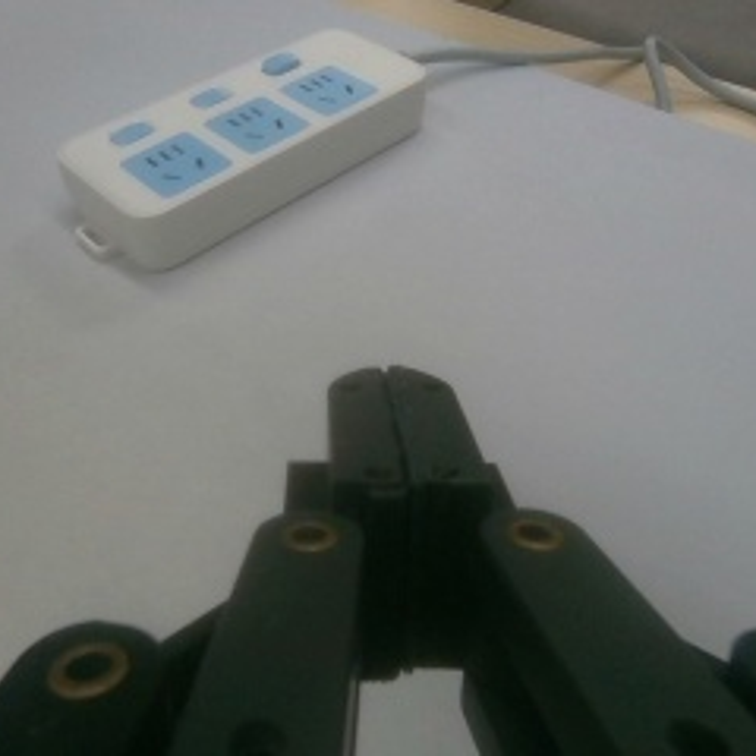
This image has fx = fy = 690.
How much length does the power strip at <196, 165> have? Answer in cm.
approx. 17.2 cm

